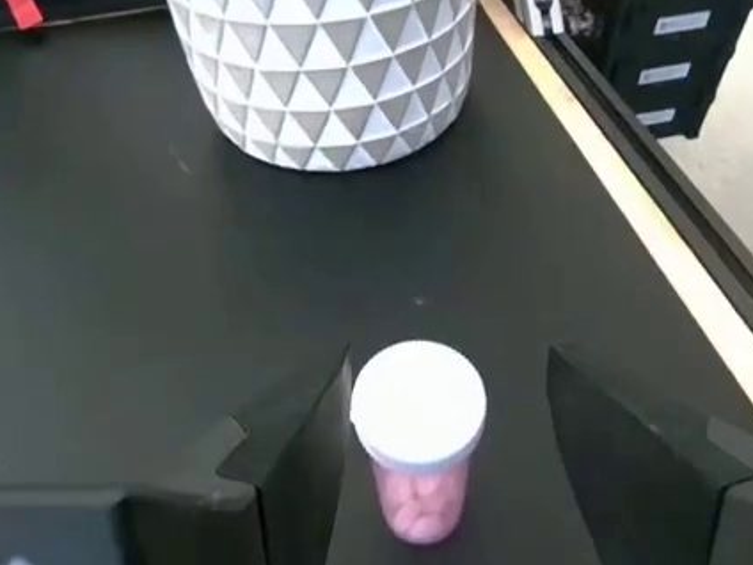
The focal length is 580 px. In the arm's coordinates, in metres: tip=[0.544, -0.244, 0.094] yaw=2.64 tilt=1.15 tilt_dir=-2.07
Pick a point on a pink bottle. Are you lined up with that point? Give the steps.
Pink bottle: pixel (418, 457)
Spot straight below the gripper: (450, 390)
Error right in the image ≈ -0.006 m
Error up in the image ≈ -0.011 m
Image right, in the arm's axes = (cos(yaw), sin(yaw)) = (cos(2.64), sin(2.64)) = (-0.877, 0.481)
Image up, in the arm's axes = (-sin(yaw), cos(yaw)) = (-0.481, -0.877)
Move = error right · image right + error up · image up = -0.006 · (-0.877, 0.481) + (-0.011) · (-0.481, -0.877) = (0.011, 0.007) m
New position = tip + move = (0.544, -0.244) + (0.011, 0.007) = (0.555, -0.237) m
Length of the move = √(0.011² + 0.007²) = 0.013 m
Lined up (within 0.02 m)? 0.013 < 0.02, so yes
